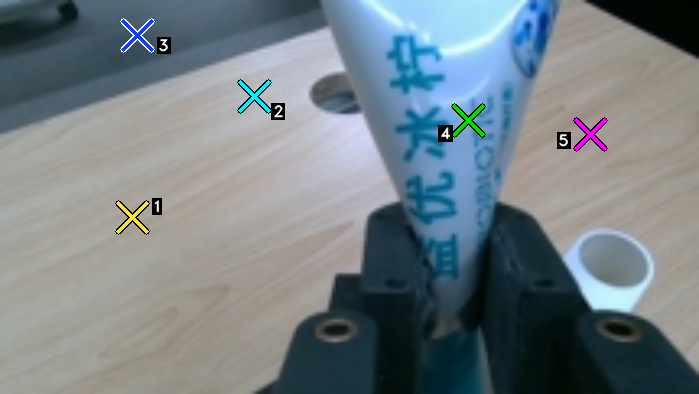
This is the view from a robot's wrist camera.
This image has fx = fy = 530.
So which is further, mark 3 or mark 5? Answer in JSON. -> {"answer": "mark 3"}
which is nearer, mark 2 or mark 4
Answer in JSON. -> {"answer": "mark 4"}
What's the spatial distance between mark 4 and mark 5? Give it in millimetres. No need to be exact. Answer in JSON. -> {"answer_mm": 291}
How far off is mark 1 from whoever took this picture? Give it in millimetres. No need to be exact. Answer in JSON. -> {"answer_mm": 297}
